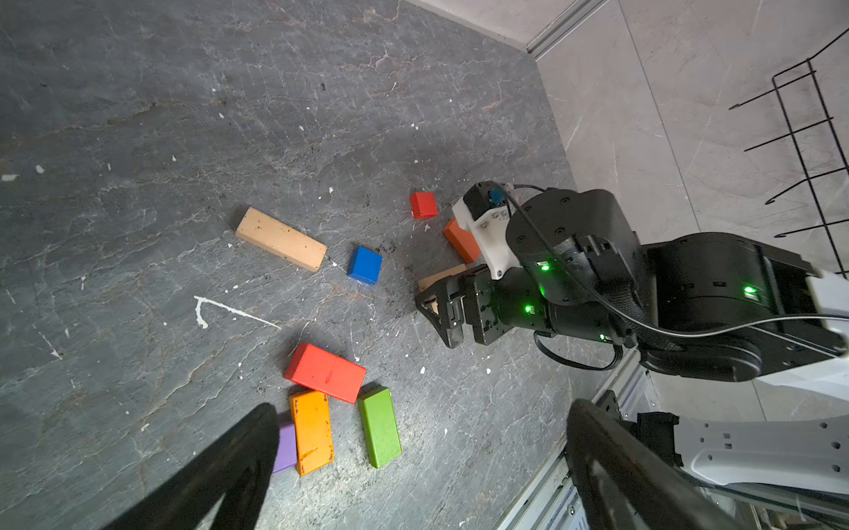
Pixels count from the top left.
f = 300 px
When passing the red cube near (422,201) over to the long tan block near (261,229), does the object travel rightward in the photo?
no
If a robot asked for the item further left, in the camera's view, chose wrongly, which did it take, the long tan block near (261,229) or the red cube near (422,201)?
the red cube
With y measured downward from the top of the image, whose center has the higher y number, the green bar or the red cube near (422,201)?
the green bar
